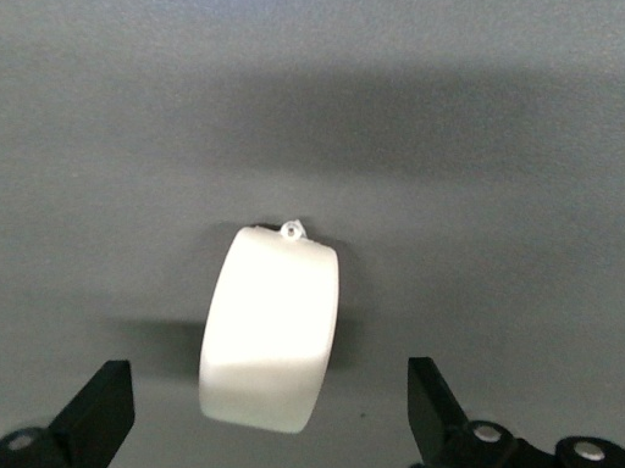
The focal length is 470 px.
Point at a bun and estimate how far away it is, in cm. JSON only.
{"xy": [269, 328], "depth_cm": 13.8}
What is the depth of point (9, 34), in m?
0.135
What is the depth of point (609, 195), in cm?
14.9
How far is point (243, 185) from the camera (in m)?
0.151
